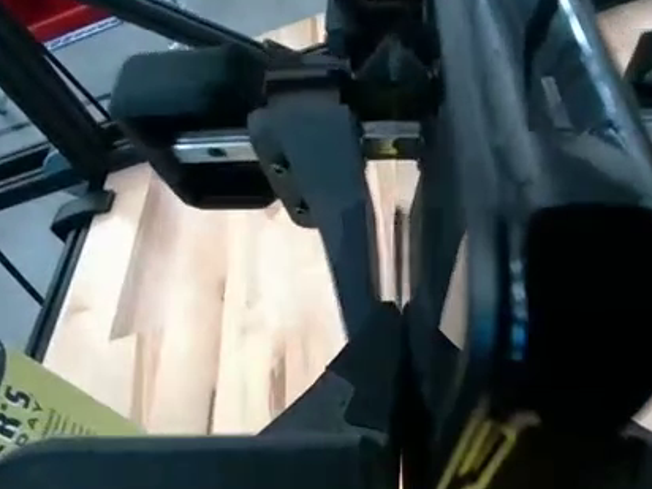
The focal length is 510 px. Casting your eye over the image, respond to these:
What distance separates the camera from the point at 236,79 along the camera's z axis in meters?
0.153

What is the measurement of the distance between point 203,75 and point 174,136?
0.075 feet

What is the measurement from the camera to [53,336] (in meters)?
0.405

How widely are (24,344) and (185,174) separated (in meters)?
0.312

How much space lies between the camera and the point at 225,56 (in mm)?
156

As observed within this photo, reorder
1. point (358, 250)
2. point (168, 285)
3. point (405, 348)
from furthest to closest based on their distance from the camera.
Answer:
point (168, 285)
point (358, 250)
point (405, 348)

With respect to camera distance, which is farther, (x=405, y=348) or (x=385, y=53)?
(x=385, y=53)

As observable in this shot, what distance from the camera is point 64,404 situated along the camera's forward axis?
245mm

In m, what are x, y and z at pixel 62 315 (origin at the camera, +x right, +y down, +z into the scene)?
(-0.204, 0.056, 0.418)

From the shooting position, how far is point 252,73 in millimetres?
155

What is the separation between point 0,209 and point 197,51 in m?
0.488

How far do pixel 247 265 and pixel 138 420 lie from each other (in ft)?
0.399

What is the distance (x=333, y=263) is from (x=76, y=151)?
43.9 centimetres

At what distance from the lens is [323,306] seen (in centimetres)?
32.8

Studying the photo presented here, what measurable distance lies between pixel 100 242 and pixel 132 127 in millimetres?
332

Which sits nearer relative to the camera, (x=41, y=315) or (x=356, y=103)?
(x=356, y=103)

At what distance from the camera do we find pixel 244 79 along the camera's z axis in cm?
15.3

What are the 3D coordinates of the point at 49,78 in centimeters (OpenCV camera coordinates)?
(-23.6, -14.3, 45.9)

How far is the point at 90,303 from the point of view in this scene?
1.361 ft

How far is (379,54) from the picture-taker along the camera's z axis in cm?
14.9

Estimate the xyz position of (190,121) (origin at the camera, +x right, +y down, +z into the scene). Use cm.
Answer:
(-4.1, -3.8, 16.0)

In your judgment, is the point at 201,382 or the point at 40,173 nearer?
the point at 201,382

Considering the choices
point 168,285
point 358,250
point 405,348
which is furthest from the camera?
point 168,285
